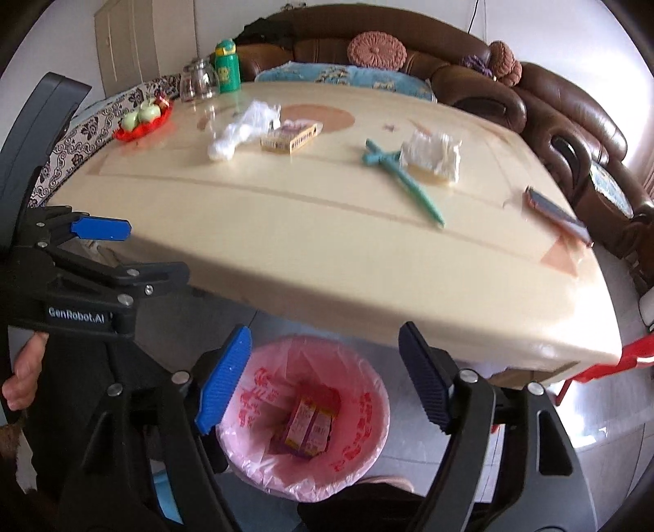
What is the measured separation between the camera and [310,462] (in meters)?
0.363

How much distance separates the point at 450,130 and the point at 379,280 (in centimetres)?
49.3

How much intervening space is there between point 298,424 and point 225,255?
384 millimetres

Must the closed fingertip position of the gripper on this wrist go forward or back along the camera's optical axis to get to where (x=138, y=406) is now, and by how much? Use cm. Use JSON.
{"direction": "back", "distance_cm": 7.1}

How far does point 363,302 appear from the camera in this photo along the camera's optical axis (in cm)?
21.8

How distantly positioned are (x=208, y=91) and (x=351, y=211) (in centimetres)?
70.7

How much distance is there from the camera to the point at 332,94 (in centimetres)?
60.8

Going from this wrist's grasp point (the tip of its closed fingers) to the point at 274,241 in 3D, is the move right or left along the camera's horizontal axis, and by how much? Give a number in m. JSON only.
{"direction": "left", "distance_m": 0.056}

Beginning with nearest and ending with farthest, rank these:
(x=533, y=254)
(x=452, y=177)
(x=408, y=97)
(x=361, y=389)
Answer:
(x=533, y=254)
(x=452, y=177)
(x=361, y=389)
(x=408, y=97)

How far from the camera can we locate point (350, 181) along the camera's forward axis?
1.062ft

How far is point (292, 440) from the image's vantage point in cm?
40.0

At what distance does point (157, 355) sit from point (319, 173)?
698 mm

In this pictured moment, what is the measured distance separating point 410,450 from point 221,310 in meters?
0.663

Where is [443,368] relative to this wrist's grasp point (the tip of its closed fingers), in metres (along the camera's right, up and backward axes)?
(0.042, -0.002, 0.049)

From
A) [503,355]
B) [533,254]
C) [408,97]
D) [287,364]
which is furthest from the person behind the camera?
[408,97]

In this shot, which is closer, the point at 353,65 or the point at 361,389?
the point at 361,389

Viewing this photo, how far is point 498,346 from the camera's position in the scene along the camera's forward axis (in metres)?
0.204

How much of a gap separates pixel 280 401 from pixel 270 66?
163.8 cm

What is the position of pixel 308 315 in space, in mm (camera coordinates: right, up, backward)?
(-18, -51, -246)

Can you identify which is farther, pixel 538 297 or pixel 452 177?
pixel 452 177

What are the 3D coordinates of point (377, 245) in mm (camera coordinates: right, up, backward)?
(51, 18, -256)

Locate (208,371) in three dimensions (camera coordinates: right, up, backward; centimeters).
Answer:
(-4.3, -3.9, -7.7)

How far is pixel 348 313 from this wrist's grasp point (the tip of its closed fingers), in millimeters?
99

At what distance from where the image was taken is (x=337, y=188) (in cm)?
31.3

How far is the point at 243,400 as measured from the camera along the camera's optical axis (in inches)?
14.23

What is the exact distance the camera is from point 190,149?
0.394 meters

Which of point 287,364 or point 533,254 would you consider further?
point 287,364
